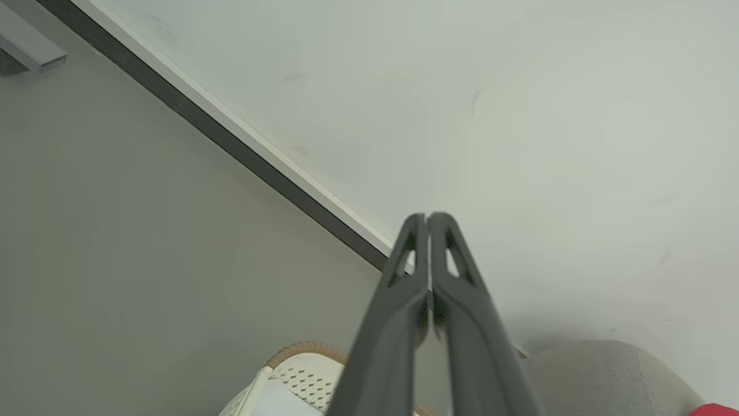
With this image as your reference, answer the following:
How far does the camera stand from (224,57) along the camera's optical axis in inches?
24.16

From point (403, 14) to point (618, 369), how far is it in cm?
61.5

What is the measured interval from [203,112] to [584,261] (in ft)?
2.279

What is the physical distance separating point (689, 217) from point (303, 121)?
63.6 centimetres

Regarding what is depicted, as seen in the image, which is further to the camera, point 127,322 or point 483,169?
point 483,169

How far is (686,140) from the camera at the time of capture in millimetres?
509

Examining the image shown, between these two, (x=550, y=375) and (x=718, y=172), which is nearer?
(x=718, y=172)

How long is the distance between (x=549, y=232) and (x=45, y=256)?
2.266 feet

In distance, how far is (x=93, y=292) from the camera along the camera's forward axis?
1.596ft

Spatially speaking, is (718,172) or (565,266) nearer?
(718,172)

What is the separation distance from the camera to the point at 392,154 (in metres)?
0.644

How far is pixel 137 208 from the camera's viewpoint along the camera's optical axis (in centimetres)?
56.8

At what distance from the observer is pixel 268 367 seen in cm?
40.1

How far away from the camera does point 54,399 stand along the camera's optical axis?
0.419m

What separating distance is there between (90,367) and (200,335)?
11.8cm

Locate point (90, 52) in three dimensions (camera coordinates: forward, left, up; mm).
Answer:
(636, 420, 237)

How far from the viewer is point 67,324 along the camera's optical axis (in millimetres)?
456

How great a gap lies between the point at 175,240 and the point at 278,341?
0.200 meters

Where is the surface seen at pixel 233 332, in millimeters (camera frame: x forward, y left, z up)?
(562, 179, -166)

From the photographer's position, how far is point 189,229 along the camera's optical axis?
1.964ft

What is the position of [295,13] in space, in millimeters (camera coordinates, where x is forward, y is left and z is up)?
(548, 99, 265)
